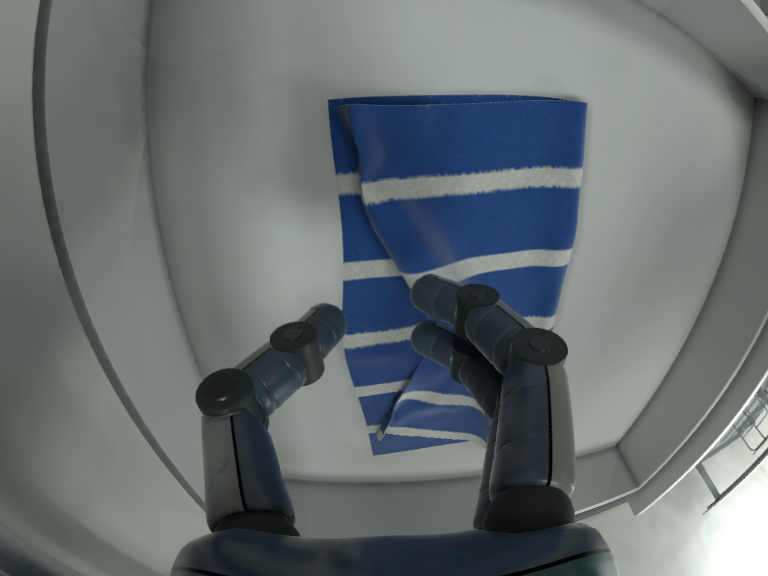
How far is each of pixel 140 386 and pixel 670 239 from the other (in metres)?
0.389

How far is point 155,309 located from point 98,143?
10.7cm

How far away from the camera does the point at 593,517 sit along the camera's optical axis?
2.183 metres

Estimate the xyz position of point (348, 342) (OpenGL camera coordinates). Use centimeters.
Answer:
(-2.3, -3.6, -21.1)

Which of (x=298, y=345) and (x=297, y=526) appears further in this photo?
(x=297, y=526)

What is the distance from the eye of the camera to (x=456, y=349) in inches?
4.07

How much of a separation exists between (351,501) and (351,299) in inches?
9.44

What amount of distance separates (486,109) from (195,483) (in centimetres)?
32.2

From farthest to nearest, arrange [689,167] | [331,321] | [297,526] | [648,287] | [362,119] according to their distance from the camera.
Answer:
[297,526], [648,287], [689,167], [362,119], [331,321]

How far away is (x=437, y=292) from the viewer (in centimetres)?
10.2

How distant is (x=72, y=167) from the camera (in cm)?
8.8

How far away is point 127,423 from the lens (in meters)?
0.089

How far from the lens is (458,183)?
0.540ft

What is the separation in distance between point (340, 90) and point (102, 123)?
0.404 ft

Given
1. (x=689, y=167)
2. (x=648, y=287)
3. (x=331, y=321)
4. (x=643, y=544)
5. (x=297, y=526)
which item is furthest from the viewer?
(x=643, y=544)

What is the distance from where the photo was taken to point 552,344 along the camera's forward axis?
0.235 ft

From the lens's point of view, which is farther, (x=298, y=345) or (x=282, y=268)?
(x=282, y=268)

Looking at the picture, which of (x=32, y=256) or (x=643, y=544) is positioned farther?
(x=643, y=544)

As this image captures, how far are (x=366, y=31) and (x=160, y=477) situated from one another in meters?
0.231

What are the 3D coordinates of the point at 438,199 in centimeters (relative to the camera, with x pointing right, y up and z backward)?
(2.9, 4.7, -16.8)

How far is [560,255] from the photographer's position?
179 mm

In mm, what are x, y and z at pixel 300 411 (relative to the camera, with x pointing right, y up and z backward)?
(-69, -102, -248)

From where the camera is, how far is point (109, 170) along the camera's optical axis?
114 millimetres
